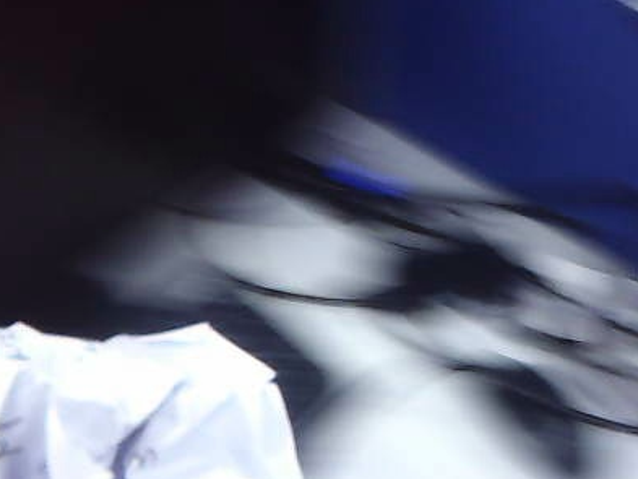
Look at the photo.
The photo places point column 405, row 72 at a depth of 30.4 inches.
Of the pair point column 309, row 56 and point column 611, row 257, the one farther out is point column 611, row 257.
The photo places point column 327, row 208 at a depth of 26.4 inches.
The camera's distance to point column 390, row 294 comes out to 23.6 inches.
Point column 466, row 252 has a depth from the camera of 24.8 inches.
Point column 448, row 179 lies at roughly 28.8 inches from the camera.
